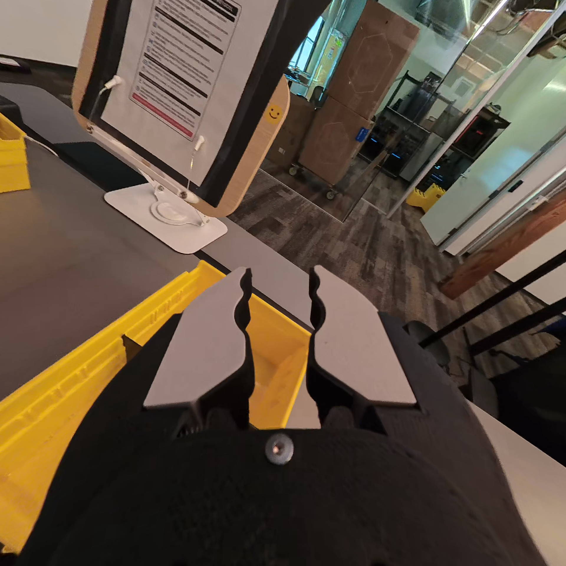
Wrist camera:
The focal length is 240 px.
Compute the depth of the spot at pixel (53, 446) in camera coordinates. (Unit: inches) 9.6 inches
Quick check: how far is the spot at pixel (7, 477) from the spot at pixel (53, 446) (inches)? 1.3 inches
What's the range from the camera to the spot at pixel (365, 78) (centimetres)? 230.0 centimetres
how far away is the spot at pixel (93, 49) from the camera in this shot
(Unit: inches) 14.8 inches
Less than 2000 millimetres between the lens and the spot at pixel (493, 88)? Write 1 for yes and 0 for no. 0
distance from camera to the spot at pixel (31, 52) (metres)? 2.132 metres
